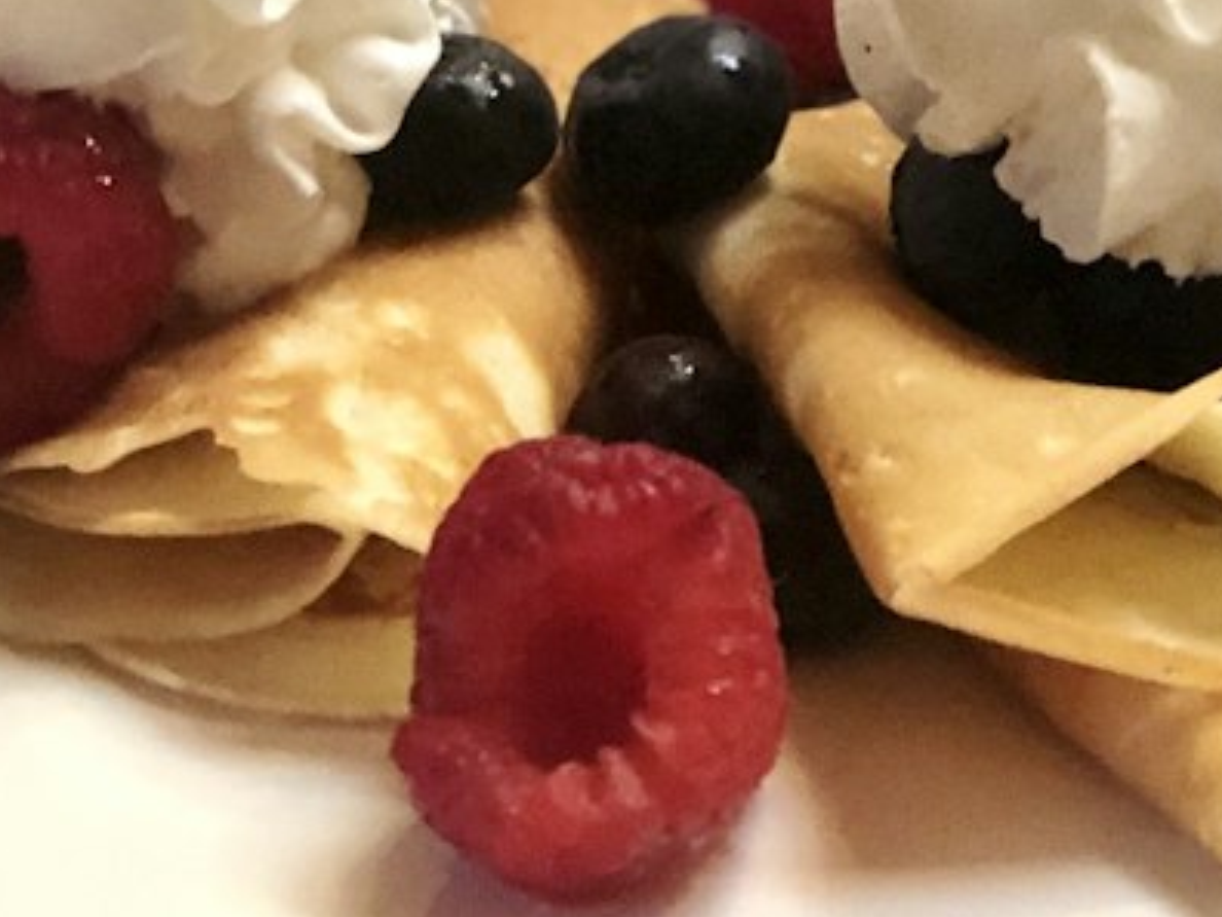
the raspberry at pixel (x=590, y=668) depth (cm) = 37.6
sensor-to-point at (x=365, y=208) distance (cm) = 42.7
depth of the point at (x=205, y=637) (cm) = 39.2
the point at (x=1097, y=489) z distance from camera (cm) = 39.7
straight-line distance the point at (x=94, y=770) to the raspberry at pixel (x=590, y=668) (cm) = 3.0
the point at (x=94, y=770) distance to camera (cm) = 38.0
